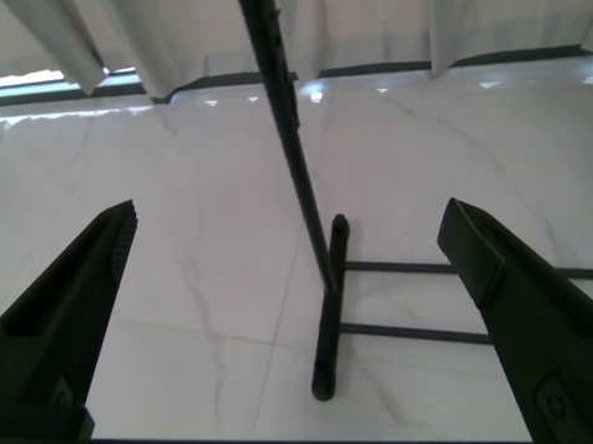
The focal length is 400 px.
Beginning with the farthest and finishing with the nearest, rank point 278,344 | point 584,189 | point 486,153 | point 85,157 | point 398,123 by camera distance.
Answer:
point 85,157
point 398,123
point 486,153
point 584,189
point 278,344

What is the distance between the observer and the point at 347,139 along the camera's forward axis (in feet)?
3.75

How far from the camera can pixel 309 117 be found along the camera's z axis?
123.1 cm

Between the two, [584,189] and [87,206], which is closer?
[584,189]

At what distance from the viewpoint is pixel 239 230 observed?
1.02m

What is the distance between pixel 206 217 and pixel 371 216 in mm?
426

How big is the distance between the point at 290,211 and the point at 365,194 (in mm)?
188

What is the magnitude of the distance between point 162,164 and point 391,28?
800 millimetres

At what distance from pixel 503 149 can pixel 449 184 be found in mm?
168

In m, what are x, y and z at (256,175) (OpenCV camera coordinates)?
(-0.114, -0.130, 1.125)

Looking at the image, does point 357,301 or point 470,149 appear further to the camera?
point 470,149

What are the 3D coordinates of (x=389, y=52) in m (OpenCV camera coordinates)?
(0.281, -0.517, 1.248)

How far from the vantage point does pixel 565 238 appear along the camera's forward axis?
84.9 centimetres

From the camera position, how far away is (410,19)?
1.18 m

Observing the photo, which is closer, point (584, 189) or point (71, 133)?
point (584, 189)

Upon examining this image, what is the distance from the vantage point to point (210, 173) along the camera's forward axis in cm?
116.6

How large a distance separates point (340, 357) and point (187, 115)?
0.98m

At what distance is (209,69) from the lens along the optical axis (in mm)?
1401

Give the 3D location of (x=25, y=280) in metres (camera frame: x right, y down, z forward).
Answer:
(-0.740, 0.161, 1.023)

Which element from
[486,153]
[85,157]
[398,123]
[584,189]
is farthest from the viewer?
[85,157]

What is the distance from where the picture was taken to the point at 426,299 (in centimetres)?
82.1

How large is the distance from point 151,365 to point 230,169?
581 millimetres

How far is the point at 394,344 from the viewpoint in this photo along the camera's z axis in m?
0.77
